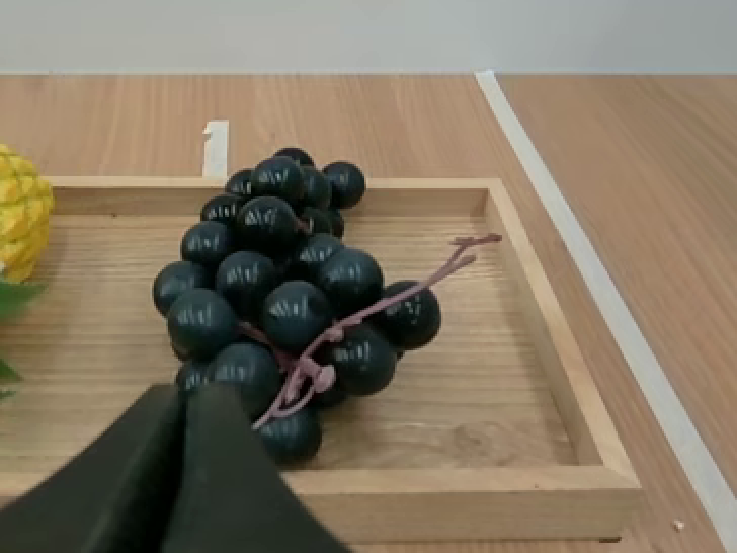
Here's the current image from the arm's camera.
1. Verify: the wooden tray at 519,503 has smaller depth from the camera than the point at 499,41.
yes
